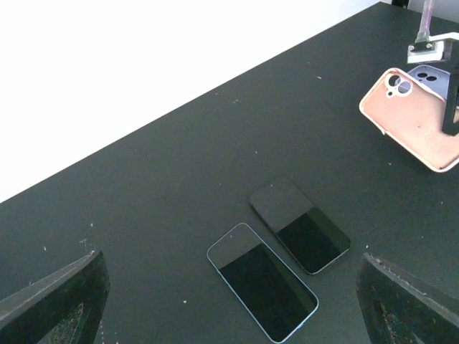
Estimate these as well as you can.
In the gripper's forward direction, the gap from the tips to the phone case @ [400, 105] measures 13.0 inches.
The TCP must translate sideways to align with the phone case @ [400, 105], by 9.3 inches right.
